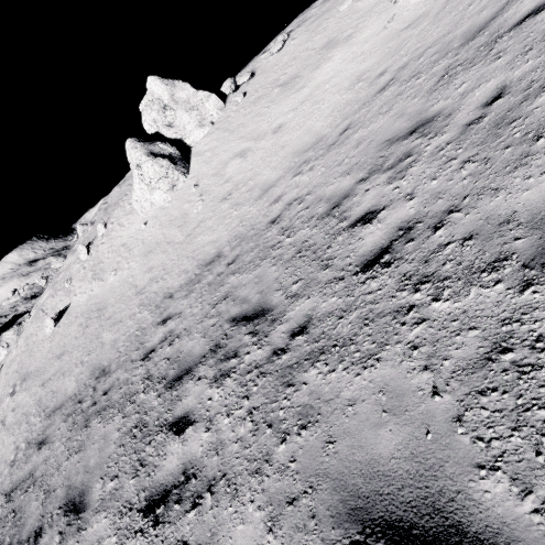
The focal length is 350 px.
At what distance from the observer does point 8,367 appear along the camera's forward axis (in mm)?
16046

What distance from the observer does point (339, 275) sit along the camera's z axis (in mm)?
4902

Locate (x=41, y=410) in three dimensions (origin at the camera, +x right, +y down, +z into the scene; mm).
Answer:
(-6558, 3952, 10342)

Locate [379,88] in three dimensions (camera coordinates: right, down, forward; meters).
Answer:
(2.61, -4.43, 8.60)

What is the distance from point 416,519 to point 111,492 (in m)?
4.80

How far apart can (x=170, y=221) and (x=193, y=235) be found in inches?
96.8

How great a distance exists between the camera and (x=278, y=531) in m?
2.84

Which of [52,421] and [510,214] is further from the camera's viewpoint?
[52,421]

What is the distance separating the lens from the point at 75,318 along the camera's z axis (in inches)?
553

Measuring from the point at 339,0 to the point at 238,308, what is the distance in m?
14.8

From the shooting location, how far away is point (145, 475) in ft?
16.2

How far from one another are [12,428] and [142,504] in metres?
8.74

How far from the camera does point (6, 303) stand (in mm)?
46731

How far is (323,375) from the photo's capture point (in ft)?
12.3

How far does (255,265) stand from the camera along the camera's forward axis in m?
7.28

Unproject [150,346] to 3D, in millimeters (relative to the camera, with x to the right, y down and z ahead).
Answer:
(-2847, 1754, 8422)

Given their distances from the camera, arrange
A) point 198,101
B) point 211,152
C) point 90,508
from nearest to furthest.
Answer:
point 90,508, point 211,152, point 198,101

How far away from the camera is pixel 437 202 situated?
4314 millimetres

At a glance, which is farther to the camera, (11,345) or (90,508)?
(11,345)

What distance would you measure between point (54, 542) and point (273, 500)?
445 cm

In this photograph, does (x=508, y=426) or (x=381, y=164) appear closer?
(x=508, y=426)

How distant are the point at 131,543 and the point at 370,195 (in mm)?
5753

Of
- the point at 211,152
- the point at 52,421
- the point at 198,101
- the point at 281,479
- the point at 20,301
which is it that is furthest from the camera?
the point at 20,301
